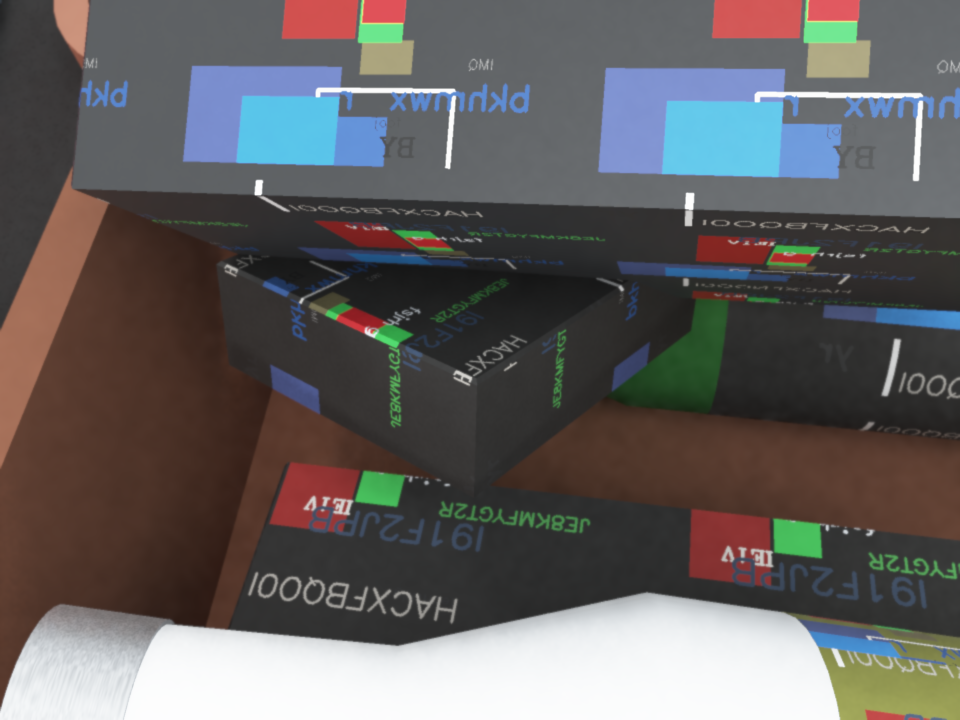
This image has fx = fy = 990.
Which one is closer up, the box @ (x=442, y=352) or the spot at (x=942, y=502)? box @ (x=442, y=352)
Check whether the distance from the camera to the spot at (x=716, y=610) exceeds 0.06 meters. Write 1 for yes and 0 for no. 1
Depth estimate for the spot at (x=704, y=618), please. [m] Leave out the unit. 0.151
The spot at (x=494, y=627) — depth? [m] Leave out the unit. 0.158
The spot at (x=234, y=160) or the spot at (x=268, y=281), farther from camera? spot at (x=268, y=281)
